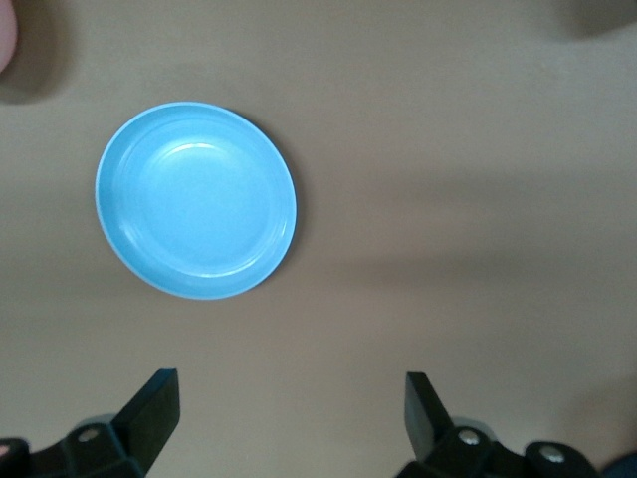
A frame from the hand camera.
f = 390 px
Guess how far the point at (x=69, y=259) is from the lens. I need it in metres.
It's about 0.420 metres away.
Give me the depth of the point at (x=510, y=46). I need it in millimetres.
It's roughly 350 millimetres from the lens.
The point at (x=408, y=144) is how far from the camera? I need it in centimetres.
Maybe 37.8 centimetres.
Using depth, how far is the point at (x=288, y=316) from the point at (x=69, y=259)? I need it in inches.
About 9.8 inches.
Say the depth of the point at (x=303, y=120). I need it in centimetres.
Its depth is about 37.3 centimetres.
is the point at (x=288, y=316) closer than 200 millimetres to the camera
nope
